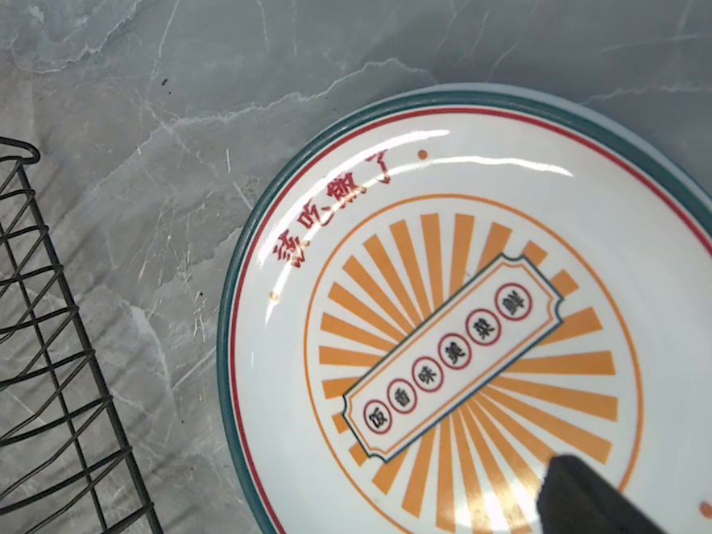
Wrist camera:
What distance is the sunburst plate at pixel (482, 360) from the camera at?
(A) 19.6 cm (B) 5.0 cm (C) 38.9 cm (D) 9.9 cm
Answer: (A)
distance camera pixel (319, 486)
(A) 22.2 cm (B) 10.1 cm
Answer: (A)
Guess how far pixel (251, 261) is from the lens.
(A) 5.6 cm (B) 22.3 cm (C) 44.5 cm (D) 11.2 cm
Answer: (B)
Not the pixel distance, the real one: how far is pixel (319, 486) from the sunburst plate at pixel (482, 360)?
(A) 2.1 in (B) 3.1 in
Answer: (B)
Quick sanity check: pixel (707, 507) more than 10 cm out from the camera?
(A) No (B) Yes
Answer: (B)
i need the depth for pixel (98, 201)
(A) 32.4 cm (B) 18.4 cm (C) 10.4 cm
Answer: (A)
